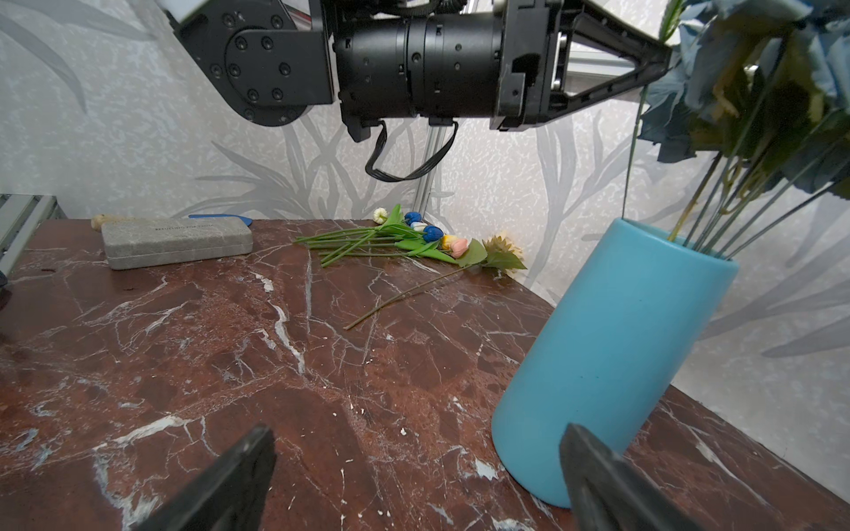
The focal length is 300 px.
Q1. What's the distance to the tall blue vase at 630,317 from the camera position? Reply in plain English.
A1. Looks like 19.0 cm.

Q2. Longest side of the tall blue vase at 630,317 — how long? Reply in plain English.
A2. It comes to about 20.6 cm.

Q3. distance from camera to the grey case at 140,242? Reply in plain English.
A3. 37.1 cm or so.

